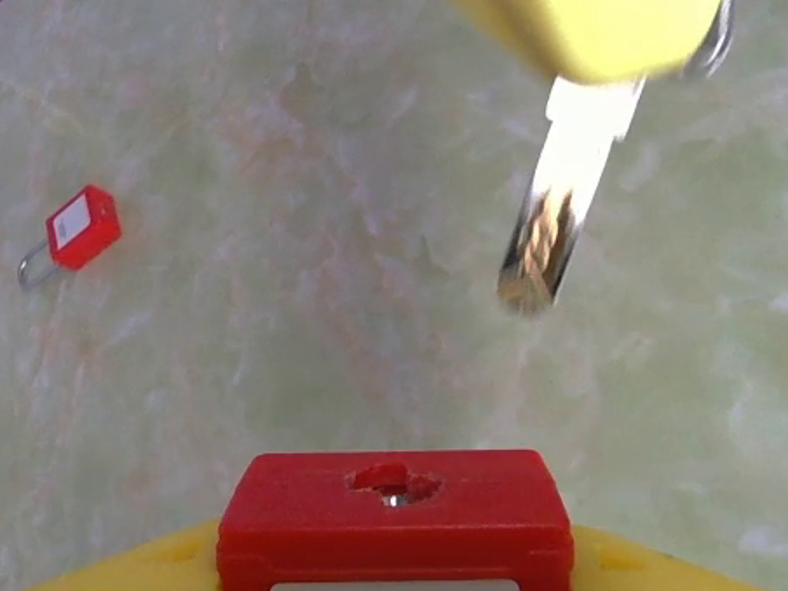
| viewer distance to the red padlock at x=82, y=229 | 45 cm |
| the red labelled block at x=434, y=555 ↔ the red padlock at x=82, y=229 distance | 44 cm |
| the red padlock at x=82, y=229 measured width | 4 cm |
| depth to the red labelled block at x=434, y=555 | 7 cm |
